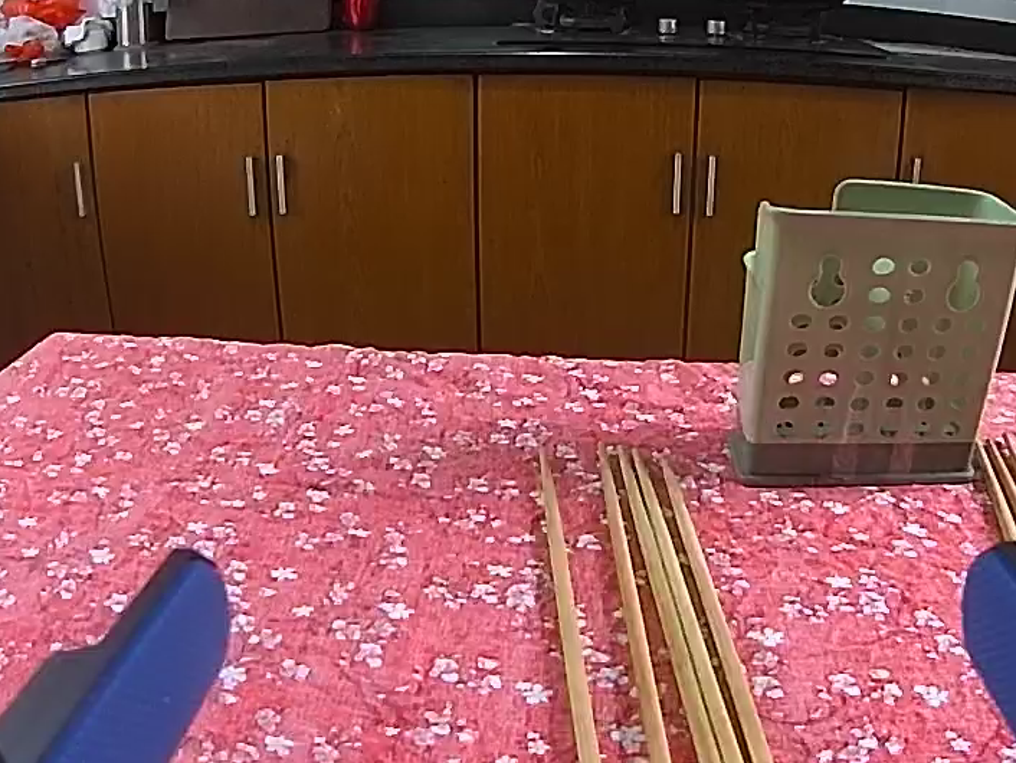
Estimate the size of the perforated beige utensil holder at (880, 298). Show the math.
Physical span ≈ 15.3 cm
Opposite edges: (867, 482), (893, 182)
Span in the image = sqrt((893 - 867)^2 + (482 - 182)^2) = 301 px
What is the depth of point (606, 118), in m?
1.472
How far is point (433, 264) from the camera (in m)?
1.552
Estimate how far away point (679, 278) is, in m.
1.577
